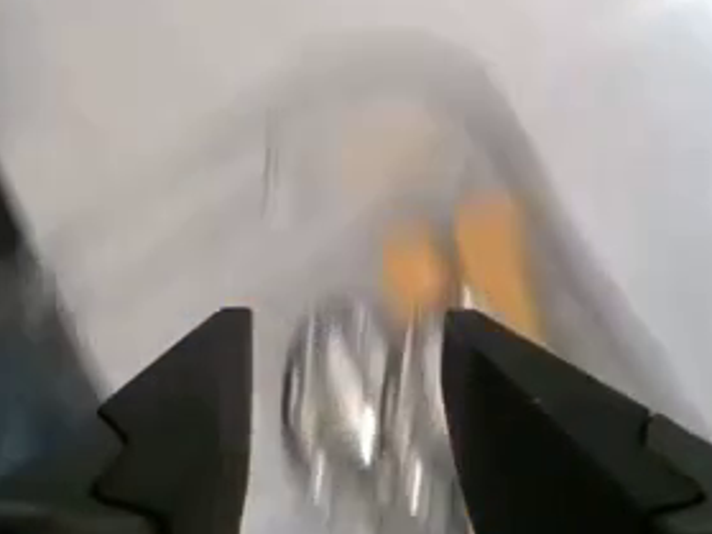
Give me the direct distance from pixel (662,249) to pixel (149,343). I need it in cm.
18.0
Give me the direct distance from pixel (595,198) to pixel (368,486). I need it in cm.
11.7
Give me the direct distance from pixel (345,85) to pixel (353,134). I need it in cm.
1.8
